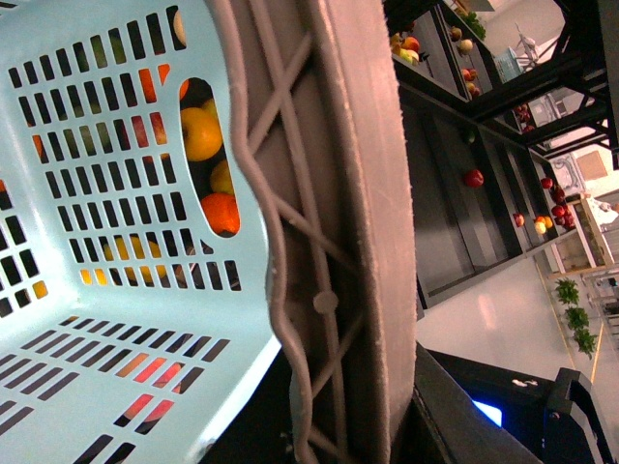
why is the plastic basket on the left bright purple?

it's not purple, it's pale blue

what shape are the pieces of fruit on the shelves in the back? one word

round

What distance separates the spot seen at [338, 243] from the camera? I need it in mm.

approx. 68 mm

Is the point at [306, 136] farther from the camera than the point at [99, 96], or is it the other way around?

the point at [99, 96]

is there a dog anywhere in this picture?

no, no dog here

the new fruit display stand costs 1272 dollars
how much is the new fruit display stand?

it costs 1272 dollars.

